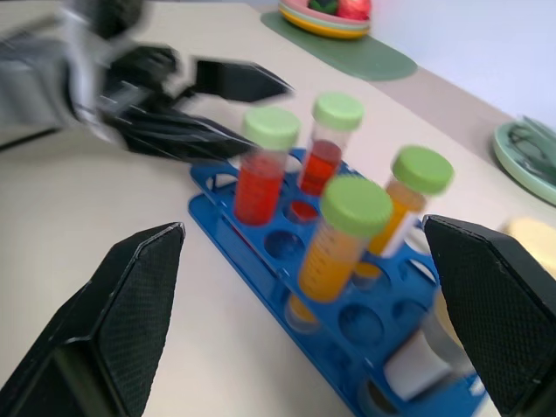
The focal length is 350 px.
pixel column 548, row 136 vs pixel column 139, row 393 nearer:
pixel column 139, row 393
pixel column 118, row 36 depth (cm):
20.0
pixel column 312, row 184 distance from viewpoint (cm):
26.4
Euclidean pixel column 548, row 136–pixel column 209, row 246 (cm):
42.6
